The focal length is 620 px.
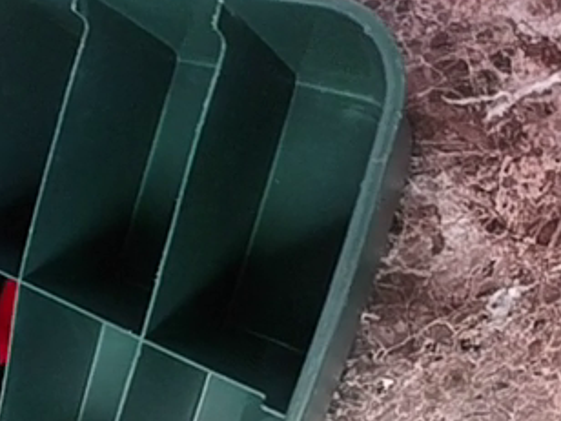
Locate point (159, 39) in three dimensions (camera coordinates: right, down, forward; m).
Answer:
(-0.050, -0.074, 0.258)

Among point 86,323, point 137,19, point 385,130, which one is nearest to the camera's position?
point 385,130

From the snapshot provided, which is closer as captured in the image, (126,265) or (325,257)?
(325,257)

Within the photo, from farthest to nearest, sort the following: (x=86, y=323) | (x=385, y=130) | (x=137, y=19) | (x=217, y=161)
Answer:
(x=86, y=323)
(x=137, y=19)
(x=217, y=161)
(x=385, y=130)

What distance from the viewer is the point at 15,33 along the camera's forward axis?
255 mm

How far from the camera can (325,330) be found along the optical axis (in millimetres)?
164

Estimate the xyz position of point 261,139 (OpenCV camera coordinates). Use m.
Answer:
(-0.007, -0.027, 0.239)

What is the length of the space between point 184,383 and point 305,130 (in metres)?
0.113

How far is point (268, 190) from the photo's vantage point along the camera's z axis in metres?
0.254

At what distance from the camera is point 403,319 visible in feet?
0.787

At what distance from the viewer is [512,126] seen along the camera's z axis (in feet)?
0.757

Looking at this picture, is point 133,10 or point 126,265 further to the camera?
point 126,265

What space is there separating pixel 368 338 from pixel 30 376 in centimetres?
13.9

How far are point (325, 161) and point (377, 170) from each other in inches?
3.43

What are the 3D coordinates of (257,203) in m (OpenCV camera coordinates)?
(-0.009, -0.003, 0.250)

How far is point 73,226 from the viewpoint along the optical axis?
0.786ft

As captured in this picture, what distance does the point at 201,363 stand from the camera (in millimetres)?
190

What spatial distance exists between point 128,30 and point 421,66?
11.8 cm

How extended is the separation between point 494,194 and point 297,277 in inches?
3.33

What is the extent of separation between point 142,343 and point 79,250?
6.5 centimetres

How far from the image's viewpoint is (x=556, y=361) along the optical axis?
0.218m

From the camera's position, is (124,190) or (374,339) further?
(124,190)

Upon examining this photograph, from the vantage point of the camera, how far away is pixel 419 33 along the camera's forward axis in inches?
9.67
